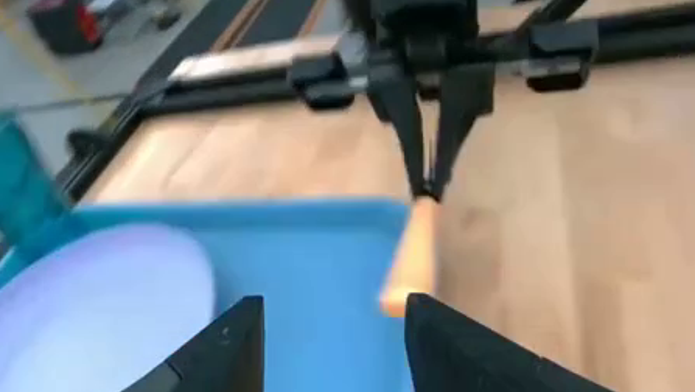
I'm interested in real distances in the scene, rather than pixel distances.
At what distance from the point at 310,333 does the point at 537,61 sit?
0.786 ft

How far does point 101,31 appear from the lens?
3.81 metres

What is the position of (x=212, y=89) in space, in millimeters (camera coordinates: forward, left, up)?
(716, 195, 152)

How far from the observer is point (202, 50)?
307.5cm

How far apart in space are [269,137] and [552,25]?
37.2 centimetres

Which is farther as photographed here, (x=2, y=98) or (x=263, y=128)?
(x=2, y=98)

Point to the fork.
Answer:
[409, 257]

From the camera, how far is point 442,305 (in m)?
0.09

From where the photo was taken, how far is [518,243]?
40.3 centimetres

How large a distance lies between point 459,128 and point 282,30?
111.66 inches

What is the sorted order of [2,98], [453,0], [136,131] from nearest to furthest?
1. [453,0]
2. [136,131]
3. [2,98]

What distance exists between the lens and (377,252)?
0.42m

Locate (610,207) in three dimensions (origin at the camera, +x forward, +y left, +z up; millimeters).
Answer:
(409, -201, -10)

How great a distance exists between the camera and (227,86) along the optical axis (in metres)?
0.71

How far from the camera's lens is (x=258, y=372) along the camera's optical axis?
79 millimetres

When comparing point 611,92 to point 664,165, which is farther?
point 611,92

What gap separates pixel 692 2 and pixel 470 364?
634 millimetres

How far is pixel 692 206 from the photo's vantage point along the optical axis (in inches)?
15.50
